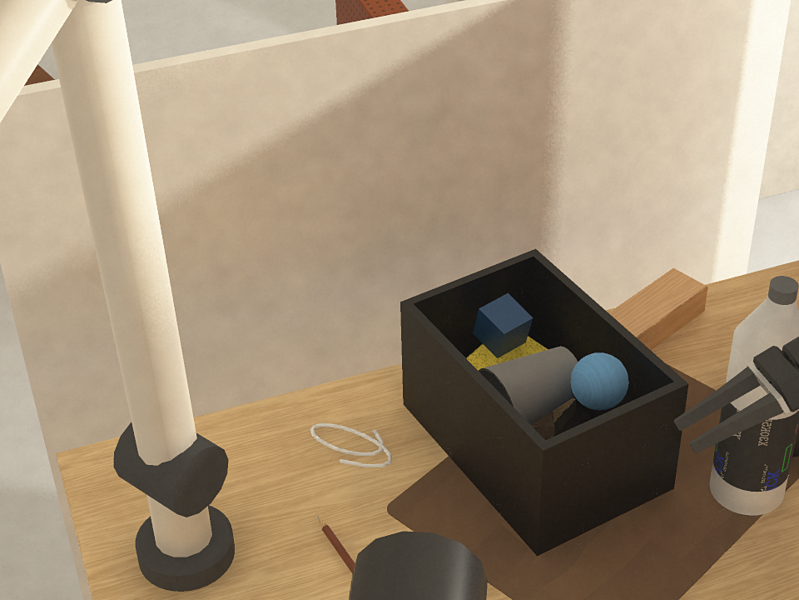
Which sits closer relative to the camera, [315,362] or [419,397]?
[419,397]

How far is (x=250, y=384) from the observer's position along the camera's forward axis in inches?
82.08

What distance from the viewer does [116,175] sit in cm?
129.3

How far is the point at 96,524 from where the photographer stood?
1710 millimetres

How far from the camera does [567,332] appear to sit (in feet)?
5.927

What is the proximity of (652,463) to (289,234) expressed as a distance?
590 millimetres

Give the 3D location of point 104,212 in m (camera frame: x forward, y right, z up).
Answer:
(1.319, -0.270, 0.080)

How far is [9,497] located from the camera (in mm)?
2949

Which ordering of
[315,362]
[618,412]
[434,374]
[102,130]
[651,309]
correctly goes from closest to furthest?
1. [102,130]
2. [618,412]
3. [434,374]
4. [651,309]
5. [315,362]

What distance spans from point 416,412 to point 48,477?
55.22 inches

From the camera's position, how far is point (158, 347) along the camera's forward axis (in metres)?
1.429

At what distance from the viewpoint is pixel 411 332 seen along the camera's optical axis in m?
1.752

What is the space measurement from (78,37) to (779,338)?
799 mm

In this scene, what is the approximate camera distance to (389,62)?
1.842 meters

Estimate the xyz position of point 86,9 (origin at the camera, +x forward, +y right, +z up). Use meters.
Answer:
(1.188, -0.258, 0.239)

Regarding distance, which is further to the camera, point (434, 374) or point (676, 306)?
point (676, 306)

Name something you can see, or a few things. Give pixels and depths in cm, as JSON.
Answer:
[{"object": "block", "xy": [662, 307], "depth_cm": 192.6}, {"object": "bottle", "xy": [769, 443], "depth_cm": 162.1}]

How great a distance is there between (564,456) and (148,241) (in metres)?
0.522
